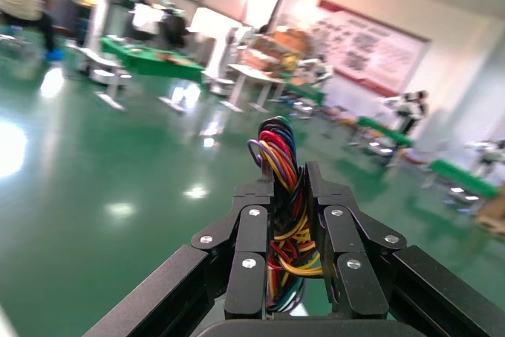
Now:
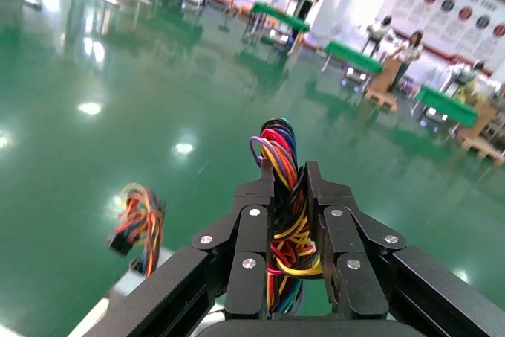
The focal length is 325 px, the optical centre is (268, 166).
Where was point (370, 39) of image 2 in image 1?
[482, 161]
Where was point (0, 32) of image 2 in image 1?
[149, 130]
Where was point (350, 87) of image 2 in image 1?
[454, 207]
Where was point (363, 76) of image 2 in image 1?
[473, 197]
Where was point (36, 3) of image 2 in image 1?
[179, 109]
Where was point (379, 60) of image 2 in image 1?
[493, 184]
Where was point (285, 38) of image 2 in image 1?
[387, 151]
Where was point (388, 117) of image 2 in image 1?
[502, 248]
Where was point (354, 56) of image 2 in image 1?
[463, 177]
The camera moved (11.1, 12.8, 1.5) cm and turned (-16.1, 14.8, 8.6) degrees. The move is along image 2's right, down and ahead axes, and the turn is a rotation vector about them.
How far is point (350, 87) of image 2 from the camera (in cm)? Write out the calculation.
In image 1: (454, 207)
Lens distortion: small
Corrected for the turn = (454, 207) rotated by (16.1, -14.8, -8.6) degrees = (354, 95)
Disparity in y = 95 - 87 = 8 px, too small to triangulate
Depth ≈ 487.1 cm
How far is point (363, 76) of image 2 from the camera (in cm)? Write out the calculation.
In image 1: (473, 197)
Lens distortion: small
Corrected for the turn = (473, 197) rotated by (16.1, -14.8, -8.6) degrees = (369, 84)
Disparity in y = 84 - 76 = 8 px, too small to triangulate
Depth ≈ 501.0 cm
